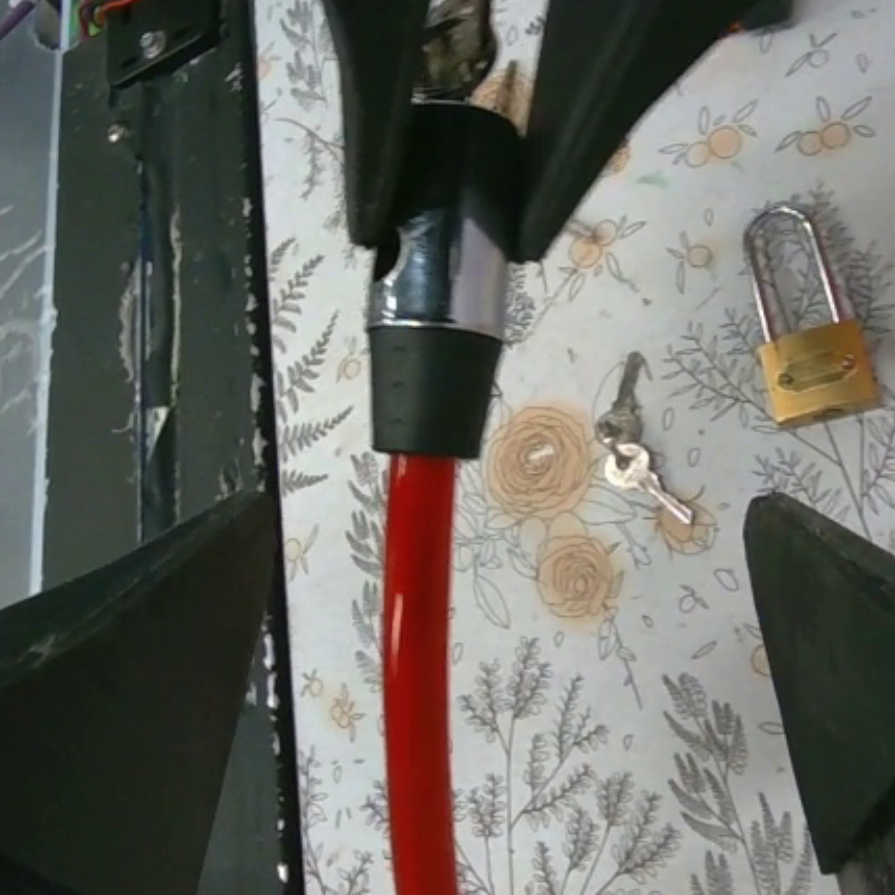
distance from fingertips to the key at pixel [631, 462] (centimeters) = 14.9
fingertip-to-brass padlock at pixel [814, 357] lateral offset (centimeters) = 9.0 right
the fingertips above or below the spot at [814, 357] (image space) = below
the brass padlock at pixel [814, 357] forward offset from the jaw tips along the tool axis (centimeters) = 9.9
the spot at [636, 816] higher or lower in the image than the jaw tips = lower
